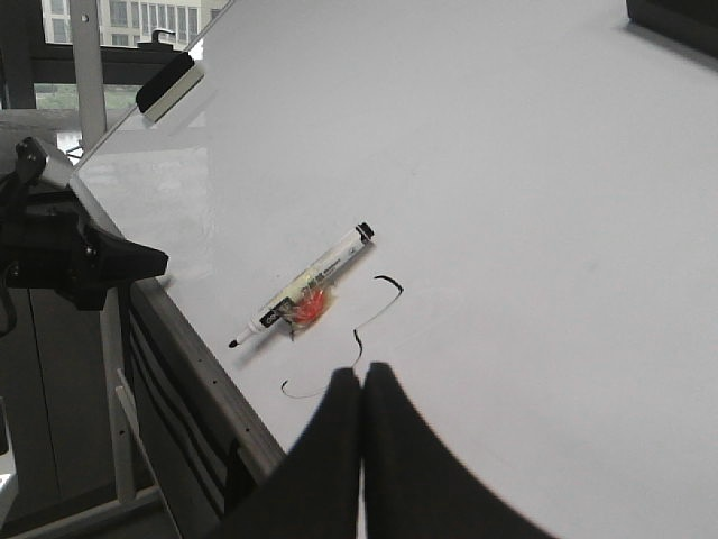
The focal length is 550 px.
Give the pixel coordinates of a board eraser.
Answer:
(172, 89)

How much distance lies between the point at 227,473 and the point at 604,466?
26.8 cm

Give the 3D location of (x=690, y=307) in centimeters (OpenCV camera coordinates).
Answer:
(16.5, 2.5, 28.0)

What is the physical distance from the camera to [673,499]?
0.786 ft

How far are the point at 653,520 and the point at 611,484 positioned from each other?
0.022m

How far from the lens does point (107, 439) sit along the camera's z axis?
3.836ft

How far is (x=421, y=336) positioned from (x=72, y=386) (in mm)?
975

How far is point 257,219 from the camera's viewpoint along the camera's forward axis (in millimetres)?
535

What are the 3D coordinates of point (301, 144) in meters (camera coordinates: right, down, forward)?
(-0.064, -0.117, 0.568)

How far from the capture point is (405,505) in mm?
65

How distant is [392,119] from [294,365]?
24.3 cm

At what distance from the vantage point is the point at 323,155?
535 mm

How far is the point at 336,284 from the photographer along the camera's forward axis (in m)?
0.426

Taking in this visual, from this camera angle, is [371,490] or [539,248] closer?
[371,490]

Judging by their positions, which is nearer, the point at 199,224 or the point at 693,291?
the point at 693,291

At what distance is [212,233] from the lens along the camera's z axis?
1.852 feet

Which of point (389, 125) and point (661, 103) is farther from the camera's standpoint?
point (389, 125)

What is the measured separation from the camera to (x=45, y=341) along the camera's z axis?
1.036 m
